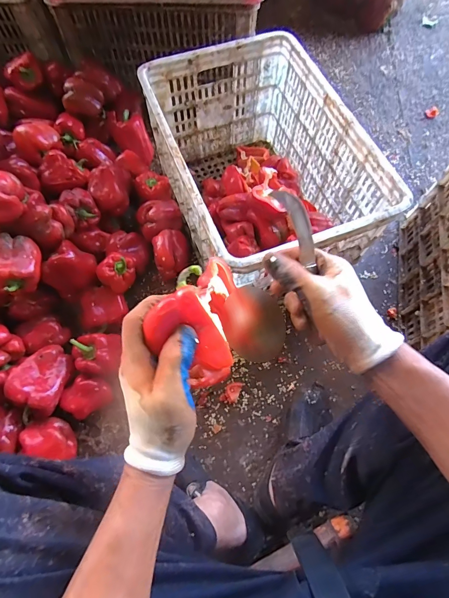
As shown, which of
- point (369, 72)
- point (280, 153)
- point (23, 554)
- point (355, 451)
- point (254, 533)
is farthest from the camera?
point (369, 72)

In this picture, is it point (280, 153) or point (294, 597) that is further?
point (280, 153)

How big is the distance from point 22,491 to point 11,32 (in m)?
1.077

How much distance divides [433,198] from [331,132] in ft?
0.847

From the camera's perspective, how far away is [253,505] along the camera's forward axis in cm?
60.7

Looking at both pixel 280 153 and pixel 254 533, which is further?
pixel 280 153

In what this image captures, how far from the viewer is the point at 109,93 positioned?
0.864m

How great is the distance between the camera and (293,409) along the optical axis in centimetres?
65.0

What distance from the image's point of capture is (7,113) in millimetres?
837

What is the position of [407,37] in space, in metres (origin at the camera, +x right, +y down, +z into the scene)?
(0.567, -0.812, 1.025)

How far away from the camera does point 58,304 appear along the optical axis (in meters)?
0.745

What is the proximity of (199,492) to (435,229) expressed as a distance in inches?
26.42

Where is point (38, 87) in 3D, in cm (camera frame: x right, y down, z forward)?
(-47.6, -54.1, 84.5)

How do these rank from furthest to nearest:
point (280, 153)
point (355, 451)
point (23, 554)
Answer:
1. point (280, 153)
2. point (355, 451)
3. point (23, 554)

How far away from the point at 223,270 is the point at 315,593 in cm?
33.0

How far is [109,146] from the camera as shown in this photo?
894mm

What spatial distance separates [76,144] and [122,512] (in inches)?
33.62

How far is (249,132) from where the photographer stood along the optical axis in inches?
35.40

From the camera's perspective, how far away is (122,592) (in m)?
0.252

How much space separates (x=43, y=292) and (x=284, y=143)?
2.240 ft

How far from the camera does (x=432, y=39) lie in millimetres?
1004

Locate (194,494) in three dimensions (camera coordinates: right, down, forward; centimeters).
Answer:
(-4.9, 32.0, 54.2)
